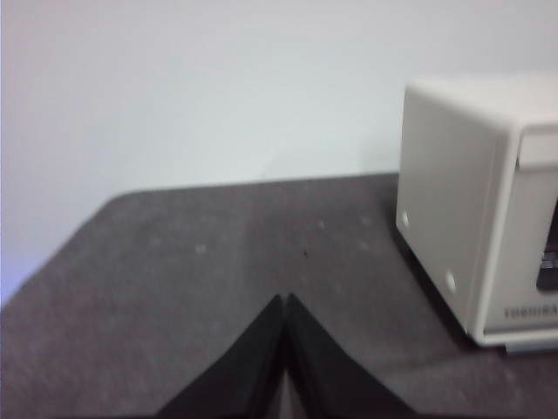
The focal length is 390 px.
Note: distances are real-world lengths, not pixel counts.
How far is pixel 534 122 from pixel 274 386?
228 millimetres

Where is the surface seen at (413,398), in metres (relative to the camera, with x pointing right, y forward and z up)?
(0.097, 0.303, -0.143)

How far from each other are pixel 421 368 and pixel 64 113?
2.213 feet

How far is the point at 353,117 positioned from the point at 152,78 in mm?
354

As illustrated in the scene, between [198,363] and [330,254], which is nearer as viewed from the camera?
[198,363]

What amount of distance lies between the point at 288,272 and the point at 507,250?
9.90 inches

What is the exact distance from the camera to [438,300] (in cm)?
40.6

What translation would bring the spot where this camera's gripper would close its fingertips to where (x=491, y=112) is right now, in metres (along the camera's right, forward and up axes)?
(0.135, 0.141, 0.095)

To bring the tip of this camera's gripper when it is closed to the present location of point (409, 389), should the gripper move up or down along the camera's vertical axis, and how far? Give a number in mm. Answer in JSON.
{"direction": "down", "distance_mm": 110}

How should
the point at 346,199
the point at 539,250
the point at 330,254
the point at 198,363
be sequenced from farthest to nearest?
the point at 346,199, the point at 330,254, the point at 198,363, the point at 539,250

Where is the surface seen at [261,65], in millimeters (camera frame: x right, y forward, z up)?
(-42, 670, 243)

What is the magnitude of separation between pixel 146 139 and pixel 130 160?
0.168 feet

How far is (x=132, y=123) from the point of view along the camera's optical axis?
2.289ft

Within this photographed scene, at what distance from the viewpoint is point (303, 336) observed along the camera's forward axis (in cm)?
9.1

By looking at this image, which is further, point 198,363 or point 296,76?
point 296,76

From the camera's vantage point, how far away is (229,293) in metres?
0.440

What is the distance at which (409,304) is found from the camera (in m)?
0.404

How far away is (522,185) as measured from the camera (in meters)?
0.256

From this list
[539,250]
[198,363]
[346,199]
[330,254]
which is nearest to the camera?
[539,250]

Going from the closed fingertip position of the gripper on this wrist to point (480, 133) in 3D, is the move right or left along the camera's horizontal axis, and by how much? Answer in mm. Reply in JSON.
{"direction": "right", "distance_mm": 131}

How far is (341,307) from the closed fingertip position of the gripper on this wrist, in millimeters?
296

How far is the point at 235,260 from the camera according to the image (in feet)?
1.658

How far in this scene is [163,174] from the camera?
0.740 m

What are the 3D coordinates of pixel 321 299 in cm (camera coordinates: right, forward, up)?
(3.8, 42.0, -9.5)

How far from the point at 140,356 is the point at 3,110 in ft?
1.829

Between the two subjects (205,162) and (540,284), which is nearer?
(540,284)

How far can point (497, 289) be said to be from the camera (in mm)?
292
